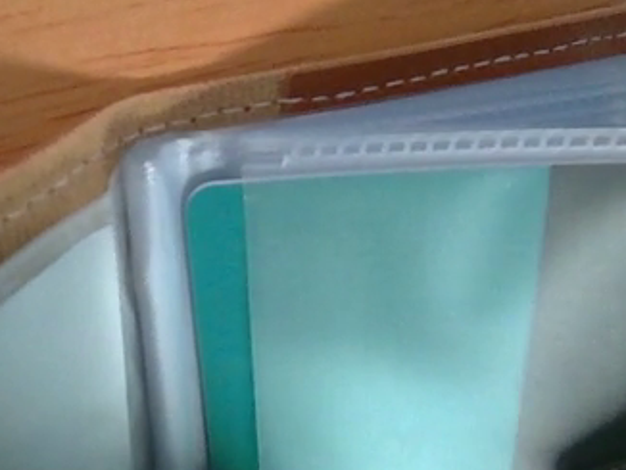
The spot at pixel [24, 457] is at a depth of 7.3 centimetres.
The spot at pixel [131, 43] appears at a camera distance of 7.0 centimetres.
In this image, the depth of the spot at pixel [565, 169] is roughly 8.0 centimetres.
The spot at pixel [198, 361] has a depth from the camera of 7.9 centimetres.
